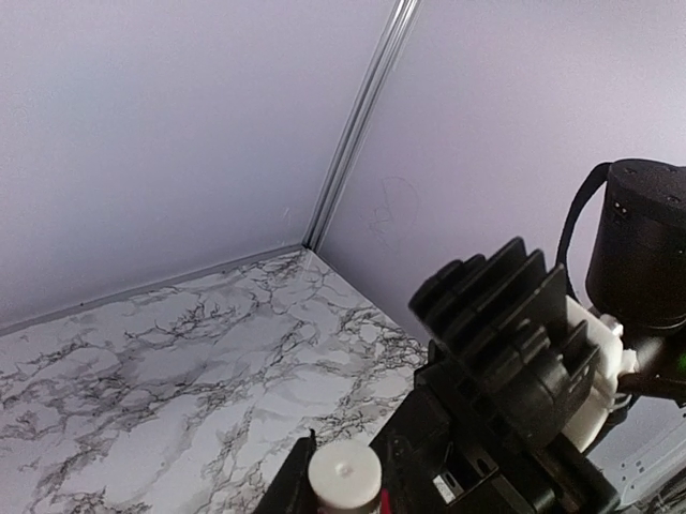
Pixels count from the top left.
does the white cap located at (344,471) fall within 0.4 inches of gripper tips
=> no
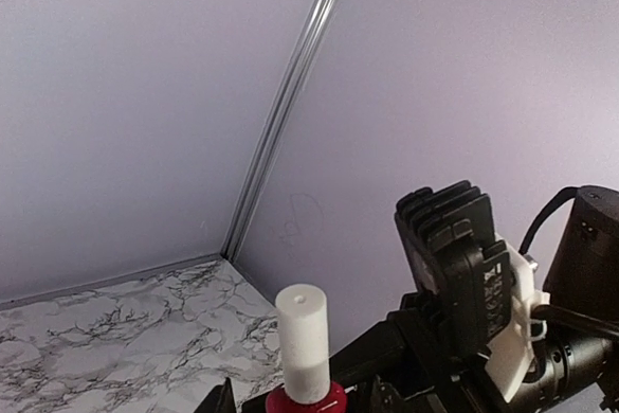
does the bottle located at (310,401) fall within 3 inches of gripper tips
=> yes
